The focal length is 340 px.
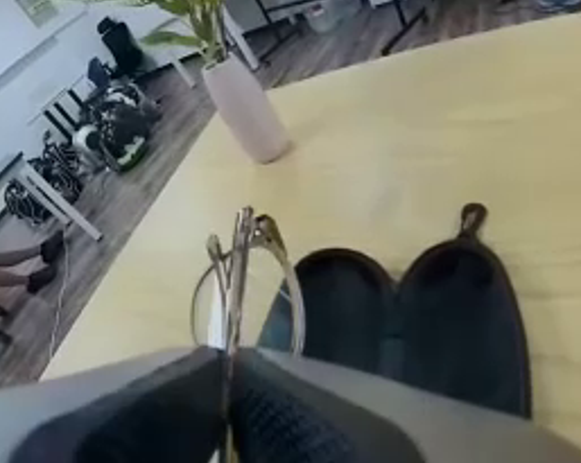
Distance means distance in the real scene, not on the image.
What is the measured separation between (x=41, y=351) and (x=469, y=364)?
2083 mm

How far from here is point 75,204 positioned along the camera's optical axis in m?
2.703

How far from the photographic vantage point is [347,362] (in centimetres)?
20.0

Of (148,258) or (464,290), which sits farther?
(148,258)

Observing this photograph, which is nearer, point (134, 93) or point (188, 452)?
point (188, 452)

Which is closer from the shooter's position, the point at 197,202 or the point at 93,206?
the point at 197,202

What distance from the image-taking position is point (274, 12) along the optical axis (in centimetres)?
299.6

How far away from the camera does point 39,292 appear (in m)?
1.970

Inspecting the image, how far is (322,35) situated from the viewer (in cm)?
268.2

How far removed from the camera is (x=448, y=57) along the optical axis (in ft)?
1.199

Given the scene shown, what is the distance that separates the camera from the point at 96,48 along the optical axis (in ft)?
13.835

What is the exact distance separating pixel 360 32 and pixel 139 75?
3790 mm

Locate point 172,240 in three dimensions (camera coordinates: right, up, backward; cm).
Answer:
(-13.7, -1.3, -38.7)

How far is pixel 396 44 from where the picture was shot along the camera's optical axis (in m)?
1.988

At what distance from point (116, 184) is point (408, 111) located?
8.874ft

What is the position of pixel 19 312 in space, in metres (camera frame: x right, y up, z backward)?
(-1.826, -0.631, -1.903)

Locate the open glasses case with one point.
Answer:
(453, 315)

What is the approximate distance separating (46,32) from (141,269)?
17.622 ft
